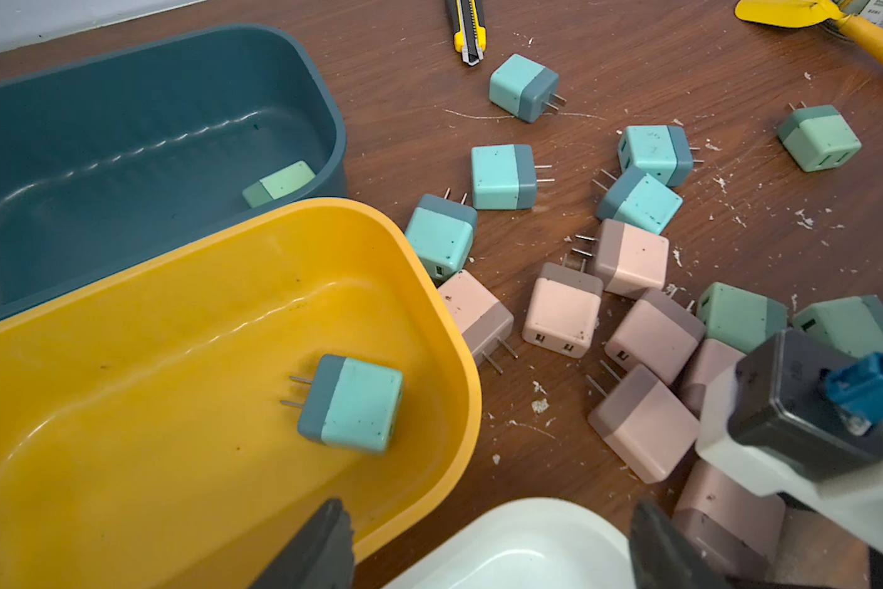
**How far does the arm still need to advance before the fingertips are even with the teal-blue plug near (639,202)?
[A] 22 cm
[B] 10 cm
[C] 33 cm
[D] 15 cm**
A

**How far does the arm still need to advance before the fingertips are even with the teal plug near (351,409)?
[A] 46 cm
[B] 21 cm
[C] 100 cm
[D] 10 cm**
D

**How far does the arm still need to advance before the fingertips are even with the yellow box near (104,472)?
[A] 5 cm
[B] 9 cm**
B

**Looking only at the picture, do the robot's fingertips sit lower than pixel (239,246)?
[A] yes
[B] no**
A

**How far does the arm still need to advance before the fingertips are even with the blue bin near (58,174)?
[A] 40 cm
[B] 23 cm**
B

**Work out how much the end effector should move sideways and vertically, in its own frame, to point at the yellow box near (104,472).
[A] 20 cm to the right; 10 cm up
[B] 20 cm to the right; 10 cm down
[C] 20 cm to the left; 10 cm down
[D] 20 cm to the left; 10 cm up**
C

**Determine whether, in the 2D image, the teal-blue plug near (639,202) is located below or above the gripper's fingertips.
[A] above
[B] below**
A

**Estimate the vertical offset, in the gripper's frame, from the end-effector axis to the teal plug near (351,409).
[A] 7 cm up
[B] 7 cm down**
B

